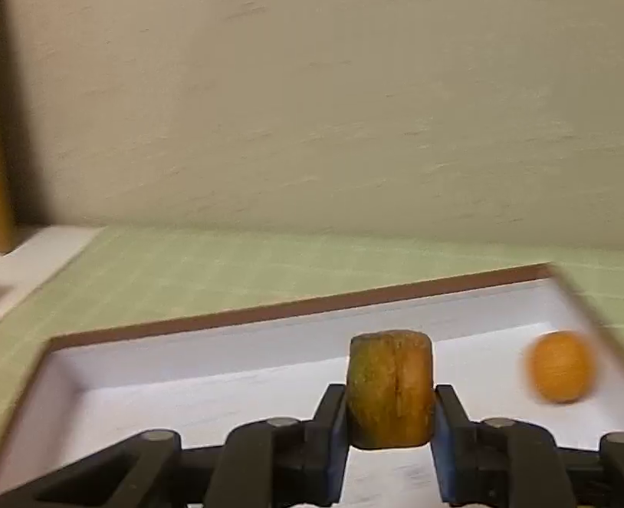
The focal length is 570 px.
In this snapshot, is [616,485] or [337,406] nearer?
[616,485]

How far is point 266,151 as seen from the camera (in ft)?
1.709

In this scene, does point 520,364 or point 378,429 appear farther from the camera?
point 520,364

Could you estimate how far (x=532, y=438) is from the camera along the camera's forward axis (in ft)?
0.301

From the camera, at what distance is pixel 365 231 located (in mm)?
521

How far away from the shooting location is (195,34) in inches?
19.47

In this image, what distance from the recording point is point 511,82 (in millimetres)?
412

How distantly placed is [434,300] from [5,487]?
0.271 meters

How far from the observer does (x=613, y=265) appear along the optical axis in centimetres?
39.6

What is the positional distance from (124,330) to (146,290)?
0.120 meters

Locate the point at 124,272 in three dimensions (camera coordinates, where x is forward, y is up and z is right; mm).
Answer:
(501, -16, -172)

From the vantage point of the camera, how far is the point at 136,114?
1.830 ft

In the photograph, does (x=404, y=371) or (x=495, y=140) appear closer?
(x=404, y=371)

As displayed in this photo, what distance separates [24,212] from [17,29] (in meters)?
0.241

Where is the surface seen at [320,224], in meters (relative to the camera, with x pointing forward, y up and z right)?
(0.535, 0.028, 0.007)

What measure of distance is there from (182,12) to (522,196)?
1.142 feet

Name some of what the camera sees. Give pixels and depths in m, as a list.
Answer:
- small fruit [389, 388]: 0.139 m
- loose orange fruit [560, 365]: 0.271 m
- white box [223, 356]: 0.349 m

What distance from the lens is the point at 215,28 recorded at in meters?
0.484
